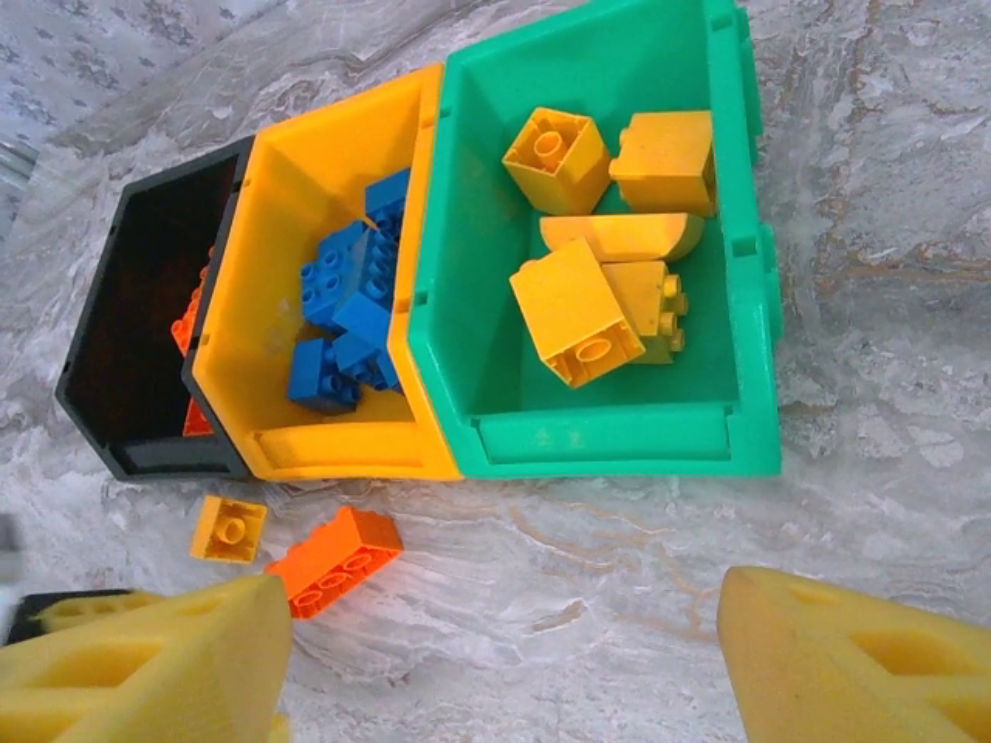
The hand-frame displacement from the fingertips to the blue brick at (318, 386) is 8.9cm left, 6.2cm down and 19.9cm forward.
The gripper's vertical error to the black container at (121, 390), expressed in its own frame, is 8.9cm down.
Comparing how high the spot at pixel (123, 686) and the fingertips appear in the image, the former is lower.
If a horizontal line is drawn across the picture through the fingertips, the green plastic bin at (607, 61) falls above it.
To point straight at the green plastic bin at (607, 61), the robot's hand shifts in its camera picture up.
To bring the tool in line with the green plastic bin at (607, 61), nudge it right.
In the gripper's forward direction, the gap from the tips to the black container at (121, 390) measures 24.8cm.
